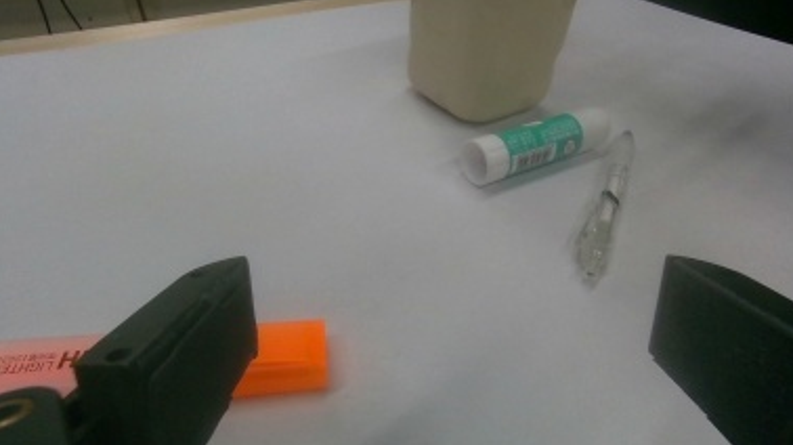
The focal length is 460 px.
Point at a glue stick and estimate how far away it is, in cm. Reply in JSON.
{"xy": [540, 143], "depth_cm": 25.2}
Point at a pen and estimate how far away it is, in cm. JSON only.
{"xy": [596, 236], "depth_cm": 22.0}
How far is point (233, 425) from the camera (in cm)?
15.0
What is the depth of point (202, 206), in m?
0.225
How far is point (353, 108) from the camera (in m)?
0.307
